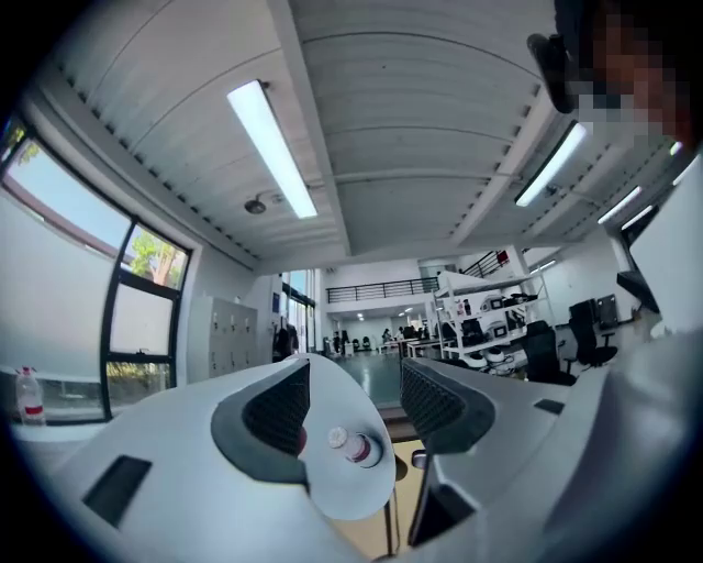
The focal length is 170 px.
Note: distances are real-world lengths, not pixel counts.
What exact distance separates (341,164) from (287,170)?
0.591 m

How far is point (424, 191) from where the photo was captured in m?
1.768

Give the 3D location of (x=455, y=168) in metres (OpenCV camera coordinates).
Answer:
(1.090, -1.185, 1.408)

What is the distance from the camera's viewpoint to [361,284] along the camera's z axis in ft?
17.053

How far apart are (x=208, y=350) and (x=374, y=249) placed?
9.065ft

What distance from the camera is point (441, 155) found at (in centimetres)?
127.7

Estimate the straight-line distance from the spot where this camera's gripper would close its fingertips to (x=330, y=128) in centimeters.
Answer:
156.7

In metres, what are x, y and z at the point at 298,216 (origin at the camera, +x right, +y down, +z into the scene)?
(-0.538, -0.623, 1.521)

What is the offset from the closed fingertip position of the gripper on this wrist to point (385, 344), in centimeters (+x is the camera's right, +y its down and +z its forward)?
(96.6, 194.3, 471.6)

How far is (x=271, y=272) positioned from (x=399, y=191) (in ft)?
8.453

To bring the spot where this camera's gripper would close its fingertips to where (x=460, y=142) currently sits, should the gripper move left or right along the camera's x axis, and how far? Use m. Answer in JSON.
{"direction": "right", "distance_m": 0.987}

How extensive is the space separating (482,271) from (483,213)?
19.417ft

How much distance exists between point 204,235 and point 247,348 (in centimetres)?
166.3

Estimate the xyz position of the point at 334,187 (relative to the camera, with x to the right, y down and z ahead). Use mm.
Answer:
(-174, -860, 1423)

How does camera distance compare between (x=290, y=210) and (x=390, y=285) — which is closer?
(x=290, y=210)

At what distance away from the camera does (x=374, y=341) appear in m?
4.934

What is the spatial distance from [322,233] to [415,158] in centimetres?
161.7

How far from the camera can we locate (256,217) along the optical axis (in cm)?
191.2

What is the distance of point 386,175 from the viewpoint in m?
1.541

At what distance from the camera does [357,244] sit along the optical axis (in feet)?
9.383

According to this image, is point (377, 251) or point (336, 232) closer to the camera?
point (336, 232)

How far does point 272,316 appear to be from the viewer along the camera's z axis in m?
3.564

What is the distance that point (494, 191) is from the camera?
1.483 metres

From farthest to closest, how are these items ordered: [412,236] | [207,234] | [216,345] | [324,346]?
[324,346], [412,236], [207,234], [216,345]

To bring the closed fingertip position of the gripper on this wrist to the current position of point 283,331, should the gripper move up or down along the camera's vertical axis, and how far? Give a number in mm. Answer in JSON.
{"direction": "down", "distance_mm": 912}

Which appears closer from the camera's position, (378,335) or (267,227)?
(267,227)

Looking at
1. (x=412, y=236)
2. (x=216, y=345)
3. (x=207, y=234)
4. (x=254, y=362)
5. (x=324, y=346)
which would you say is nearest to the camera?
(x=216, y=345)
